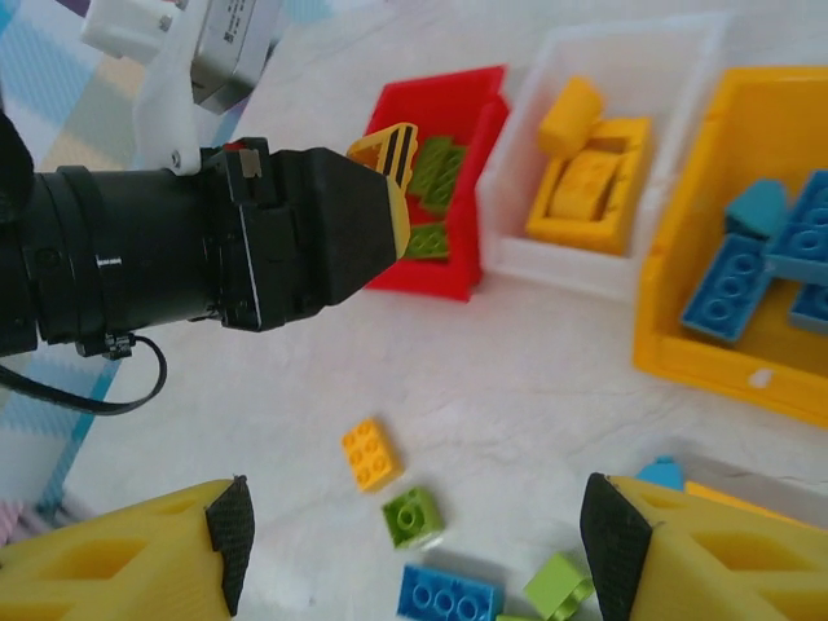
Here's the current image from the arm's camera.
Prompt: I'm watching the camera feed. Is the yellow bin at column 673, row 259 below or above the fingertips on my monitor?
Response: In the image, the yellow bin at column 673, row 259 is above the fingertips.

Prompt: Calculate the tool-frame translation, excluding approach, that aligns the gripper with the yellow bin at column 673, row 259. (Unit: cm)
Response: To center the yellow bin at column 673, row 259 on the tool axis, the gripper moves 14.6 cm to the right and 2.6 cm down.

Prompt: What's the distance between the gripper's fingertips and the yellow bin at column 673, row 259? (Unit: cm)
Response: From the fingertips, the distance to the yellow bin at column 673, row 259 comes to 24.9 cm.

